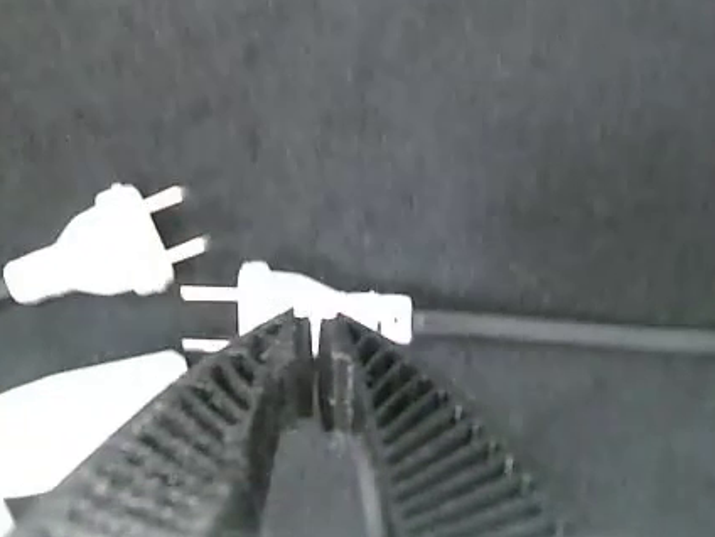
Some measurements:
Operator: If I drew a straight line from the white socket seen at (36, 433) to the white two-prong plug seen at (277, 296), how long would it be?
Robot: 6.3 centimeters
Operator: Is the camera more than 30 centimeters away from the white socket seen at (36, 433)? Yes or no?
Robot: No.
Operator: Is the white two-prong plug seen at (277, 296) less than 10 centimeters from the camera? Yes or no?
Robot: No.
Operator: Tell me the distance from the viewpoint to the spot at pixel (663, 228).
Robot: Roughly 16.8 centimeters from the viewpoint.
Operator: Say the depth of the spot at pixel (612, 441).
Robot: 17.6 centimeters from the camera.
